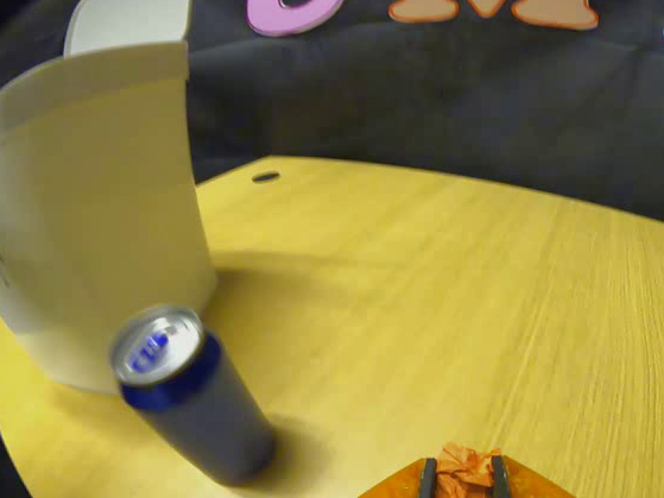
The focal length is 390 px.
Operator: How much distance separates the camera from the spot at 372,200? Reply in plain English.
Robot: Relative to the camera, the spot at 372,200 sits at a depth of 55.7 cm.
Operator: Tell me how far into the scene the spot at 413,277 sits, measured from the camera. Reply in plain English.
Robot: Along the camera's viewing axis, the spot at 413,277 is 35.9 cm out.
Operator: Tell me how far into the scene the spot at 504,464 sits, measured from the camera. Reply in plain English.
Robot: The spot at 504,464 appears at a camera distance of 11.3 cm.
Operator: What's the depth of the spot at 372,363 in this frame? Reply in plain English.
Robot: The spot at 372,363 has a depth from the camera of 26.3 cm.
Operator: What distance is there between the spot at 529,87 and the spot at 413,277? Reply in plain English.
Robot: The vector from the spot at 529,87 to the spot at 413,277 has a length of 45.4 cm.
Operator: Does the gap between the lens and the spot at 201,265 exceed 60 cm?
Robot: No.
